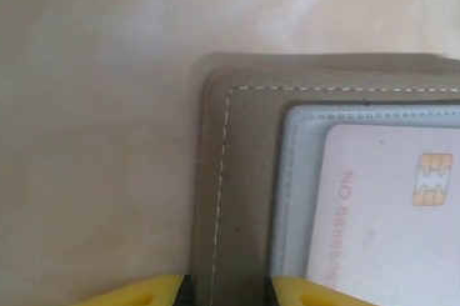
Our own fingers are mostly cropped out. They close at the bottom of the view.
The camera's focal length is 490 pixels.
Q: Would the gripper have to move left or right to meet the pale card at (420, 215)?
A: right
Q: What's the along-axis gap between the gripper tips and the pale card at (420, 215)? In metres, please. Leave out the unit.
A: 0.013
